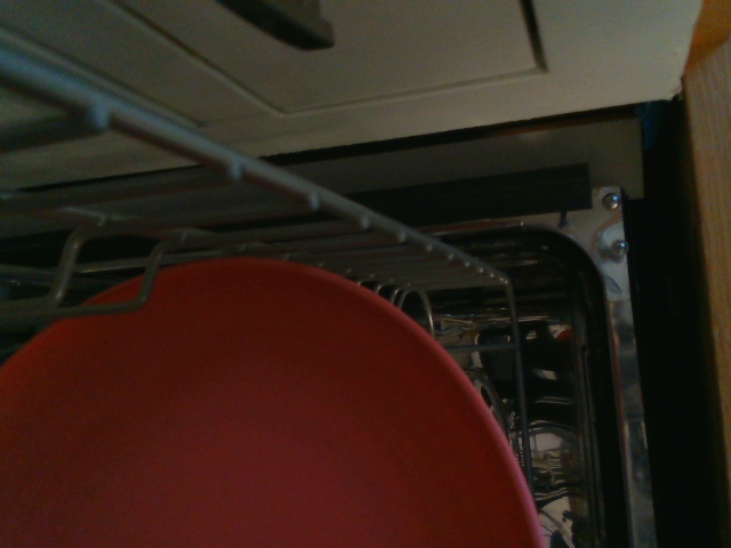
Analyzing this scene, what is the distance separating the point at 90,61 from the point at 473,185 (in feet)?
0.675

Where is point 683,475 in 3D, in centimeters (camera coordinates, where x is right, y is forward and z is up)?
(16.6, 36.6, -10.9)

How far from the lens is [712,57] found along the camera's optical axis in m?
0.337

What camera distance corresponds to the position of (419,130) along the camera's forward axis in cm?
36.1

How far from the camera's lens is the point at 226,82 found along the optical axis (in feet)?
0.925

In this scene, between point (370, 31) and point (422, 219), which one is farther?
point (422, 219)

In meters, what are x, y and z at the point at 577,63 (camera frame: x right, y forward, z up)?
(0.086, 0.286, 0.084)

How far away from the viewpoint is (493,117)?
0.346 m

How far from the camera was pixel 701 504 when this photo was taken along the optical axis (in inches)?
14.15

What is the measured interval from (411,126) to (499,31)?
0.104 metres

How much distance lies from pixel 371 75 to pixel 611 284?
0.176 metres

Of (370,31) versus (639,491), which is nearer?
(370,31)

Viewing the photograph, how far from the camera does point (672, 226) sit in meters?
0.372

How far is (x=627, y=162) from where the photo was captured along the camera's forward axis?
382mm

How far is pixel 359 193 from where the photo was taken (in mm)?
402

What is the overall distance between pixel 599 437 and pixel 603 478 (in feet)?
0.072

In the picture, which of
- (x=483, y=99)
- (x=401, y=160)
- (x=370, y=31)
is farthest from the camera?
(x=401, y=160)

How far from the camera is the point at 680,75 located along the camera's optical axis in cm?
31.0

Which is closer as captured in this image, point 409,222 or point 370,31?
point 370,31

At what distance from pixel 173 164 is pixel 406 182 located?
0.136 meters

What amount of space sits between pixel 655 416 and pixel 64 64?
32.4 centimetres

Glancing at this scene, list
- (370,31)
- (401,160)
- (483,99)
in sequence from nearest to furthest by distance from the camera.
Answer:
(370,31), (483,99), (401,160)

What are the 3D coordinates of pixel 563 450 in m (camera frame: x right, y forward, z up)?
(0.121, 0.430, -0.113)
